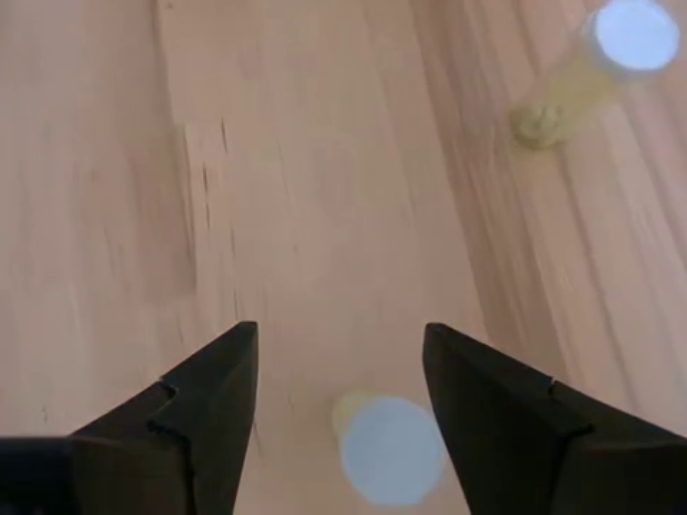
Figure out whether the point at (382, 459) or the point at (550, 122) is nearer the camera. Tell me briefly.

The point at (382, 459), it seems.

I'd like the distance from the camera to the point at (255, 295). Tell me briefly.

About 18.5 cm.

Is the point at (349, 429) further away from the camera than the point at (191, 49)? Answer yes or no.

no

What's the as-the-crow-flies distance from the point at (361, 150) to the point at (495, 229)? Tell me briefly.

Approximately 6.6 cm.

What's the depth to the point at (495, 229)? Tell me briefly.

The depth is 20.2 cm.

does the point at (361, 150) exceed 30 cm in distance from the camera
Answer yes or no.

no

